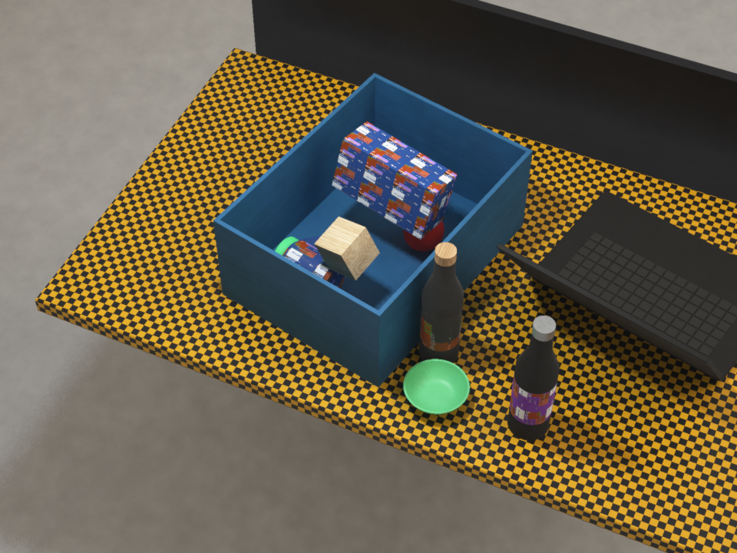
depth order the cube at (x=347, y=248) vs pixel (x=310, y=424) - farther = pixel (x=310, y=424)
depth order the bottle at (x=534, y=383) vs the laptop at (x=647, y=282) - farther = laptop
depth order the box at (x=394, y=180) vs pixel (x=123, y=511) - farther = pixel (x=123, y=511)
estimated depth of pixel (x=270, y=217) (centimetres) = 210
pixel (x=321, y=71)-pixel (x=586, y=361) closer to camera = pixel (x=586, y=361)
